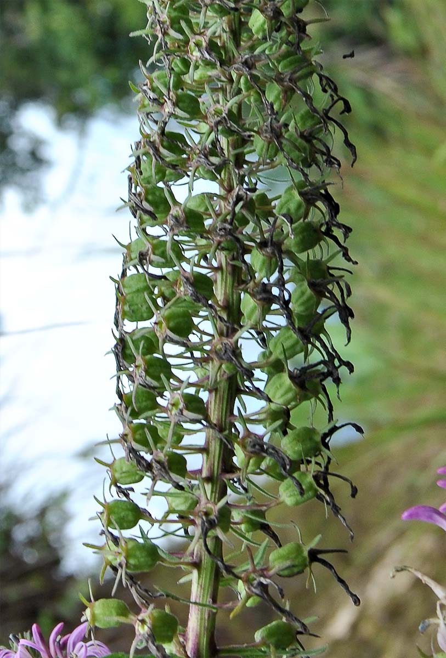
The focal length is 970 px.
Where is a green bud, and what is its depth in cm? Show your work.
Pixel: (108, 613)
Endpoints: (85, 613), (134, 615)
Apparent span = √((134 − 85)² + (615 − 613)²) = 49 px
Physical span ≈ 1.2 cm
Depth = focal length × physical span / apparent span = 970 × 1.2 / 49 = 23.8 cm
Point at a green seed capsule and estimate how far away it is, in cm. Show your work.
Pixel: (136, 299)
Endpoints: (134, 274), (139, 321)
Apparent span = √((139 − 134)² + (321 − 274)²) = 47 px
Physical span ≈ 1.1 cm
Depth = focal length × physical span / apparent span = 970 × 1.1 / 47 = 22.7 cm
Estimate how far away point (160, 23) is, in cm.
23.9
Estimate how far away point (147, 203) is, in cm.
23.5
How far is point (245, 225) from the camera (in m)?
0.235
